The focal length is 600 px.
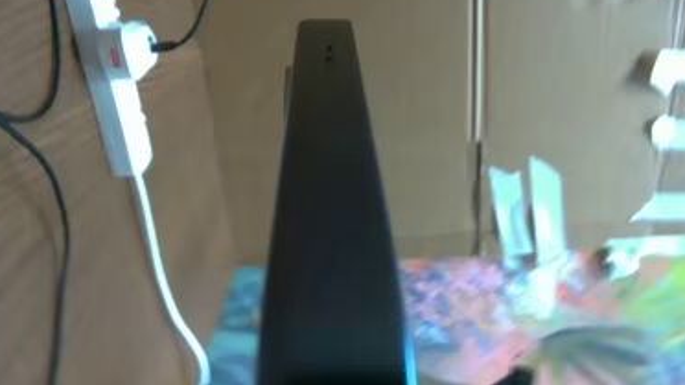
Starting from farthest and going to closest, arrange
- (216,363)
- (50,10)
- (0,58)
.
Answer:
(216,363)
(50,10)
(0,58)

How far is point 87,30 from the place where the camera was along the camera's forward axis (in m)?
0.537

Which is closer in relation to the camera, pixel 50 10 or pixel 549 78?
pixel 50 10

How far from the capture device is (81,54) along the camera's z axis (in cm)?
54.7

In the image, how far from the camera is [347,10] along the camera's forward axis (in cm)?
93.1

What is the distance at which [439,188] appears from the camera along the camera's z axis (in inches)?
41.24

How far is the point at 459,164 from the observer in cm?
102.8

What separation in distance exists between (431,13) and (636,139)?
40.4cm

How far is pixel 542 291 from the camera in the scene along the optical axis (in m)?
1.140

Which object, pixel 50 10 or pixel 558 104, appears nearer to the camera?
pixel 50 10

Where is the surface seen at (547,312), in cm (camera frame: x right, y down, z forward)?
(39.6, 23.1, 115.9)

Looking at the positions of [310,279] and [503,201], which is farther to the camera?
[503,201]

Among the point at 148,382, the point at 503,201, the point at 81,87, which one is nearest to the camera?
the point at 81,87

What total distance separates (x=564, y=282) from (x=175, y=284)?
28.67 inches

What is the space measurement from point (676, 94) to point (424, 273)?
521 mm

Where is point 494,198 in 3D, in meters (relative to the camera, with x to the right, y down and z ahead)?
(0.266, 0.010, 1.052)

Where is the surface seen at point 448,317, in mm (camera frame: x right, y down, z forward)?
(206, 244, 1172)

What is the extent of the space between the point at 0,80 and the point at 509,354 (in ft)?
3.453

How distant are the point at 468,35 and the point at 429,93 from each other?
107mm

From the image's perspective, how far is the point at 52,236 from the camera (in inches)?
19.20

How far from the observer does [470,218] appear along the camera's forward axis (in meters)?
1.069

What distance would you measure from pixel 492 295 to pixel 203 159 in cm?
60.1

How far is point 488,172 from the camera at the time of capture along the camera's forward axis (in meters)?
1.033
